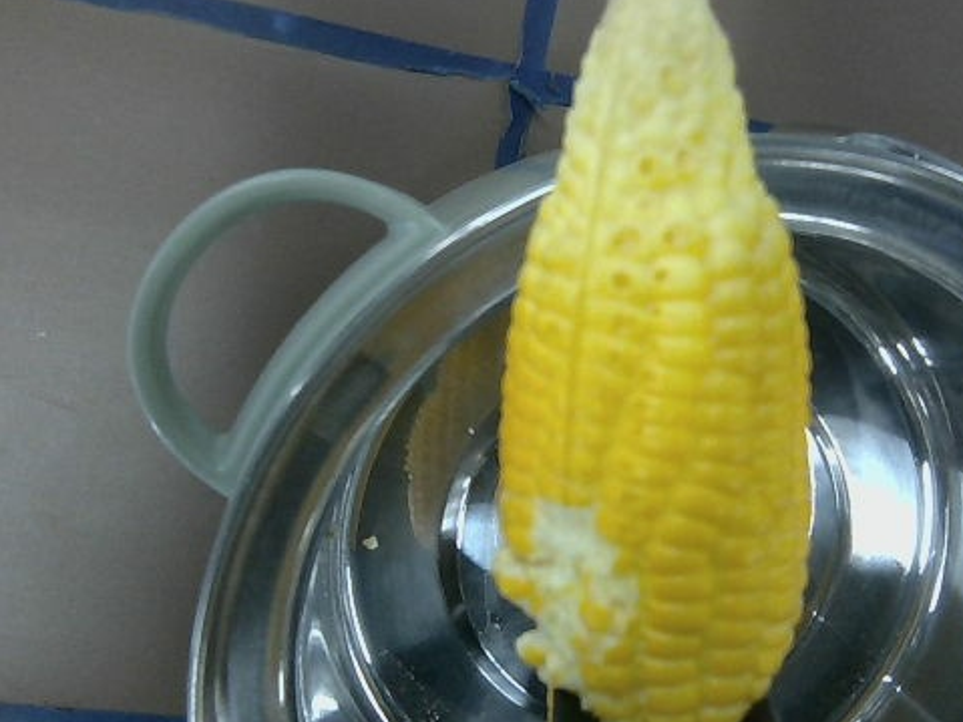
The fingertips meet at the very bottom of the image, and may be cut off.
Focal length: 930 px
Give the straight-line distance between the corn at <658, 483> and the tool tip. around 5.8 centimeters
